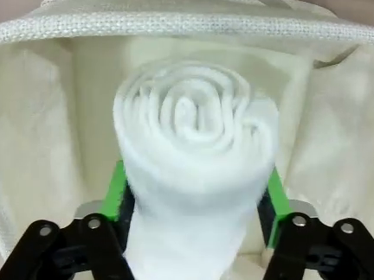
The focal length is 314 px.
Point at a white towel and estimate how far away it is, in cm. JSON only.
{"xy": [195, 149], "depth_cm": 10.4}
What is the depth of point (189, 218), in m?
0.12
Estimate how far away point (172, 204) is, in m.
0.11
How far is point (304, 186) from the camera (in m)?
0.25
